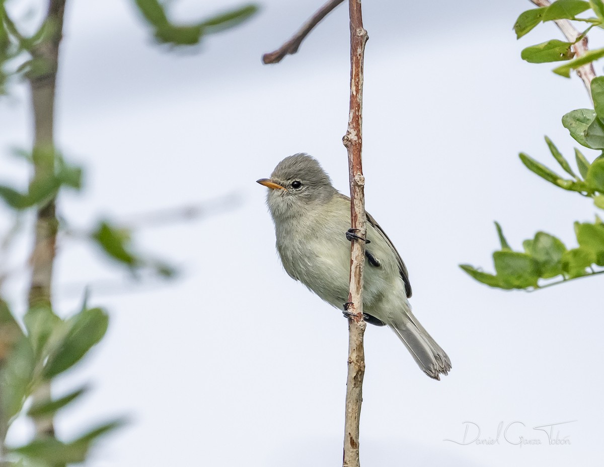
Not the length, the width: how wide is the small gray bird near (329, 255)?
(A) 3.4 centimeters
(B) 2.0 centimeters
A
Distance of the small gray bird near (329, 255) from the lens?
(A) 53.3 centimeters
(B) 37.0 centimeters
B
